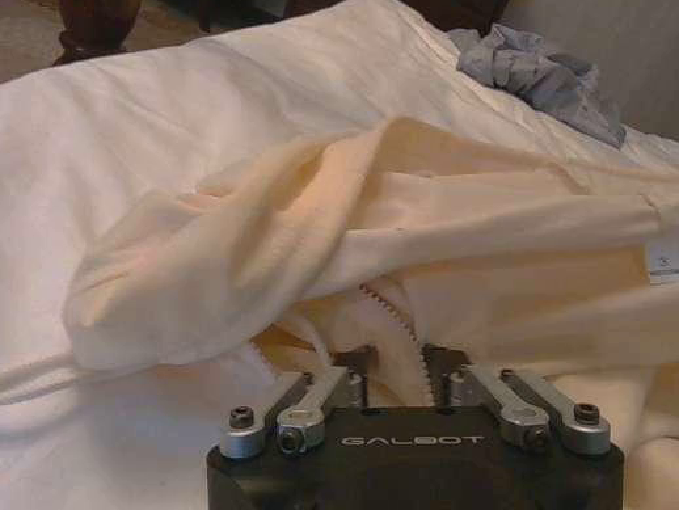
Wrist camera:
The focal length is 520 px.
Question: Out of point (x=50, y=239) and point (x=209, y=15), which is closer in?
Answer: Point (x=50, y=239).

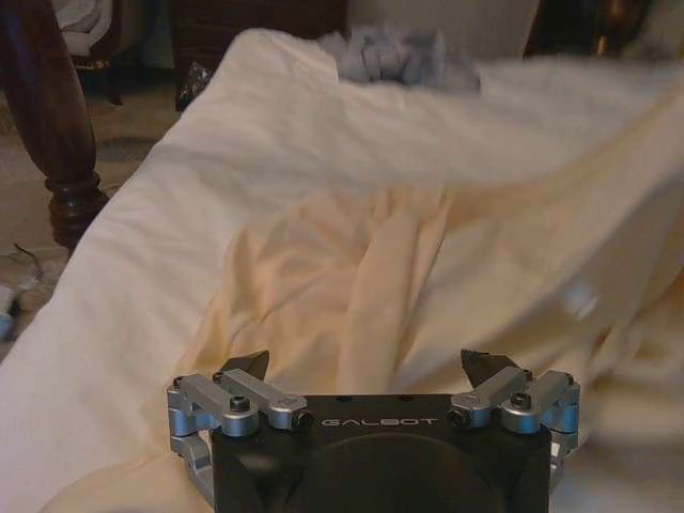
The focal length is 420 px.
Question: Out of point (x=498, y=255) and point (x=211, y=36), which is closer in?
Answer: Point (x=498, y=255).

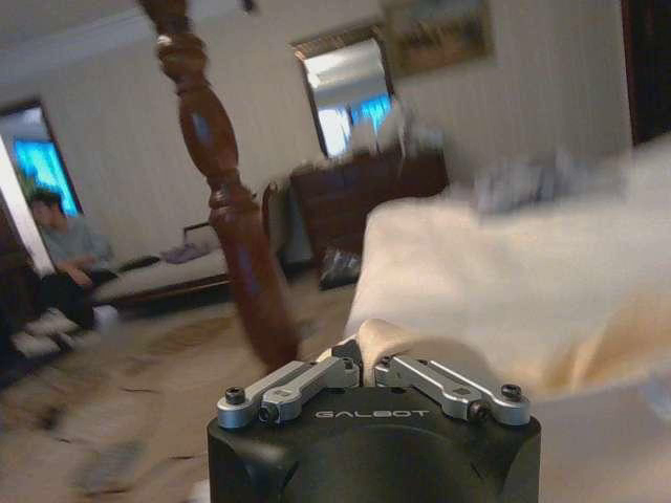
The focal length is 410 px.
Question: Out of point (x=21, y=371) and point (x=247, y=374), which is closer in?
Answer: Point (x=247, y=374).

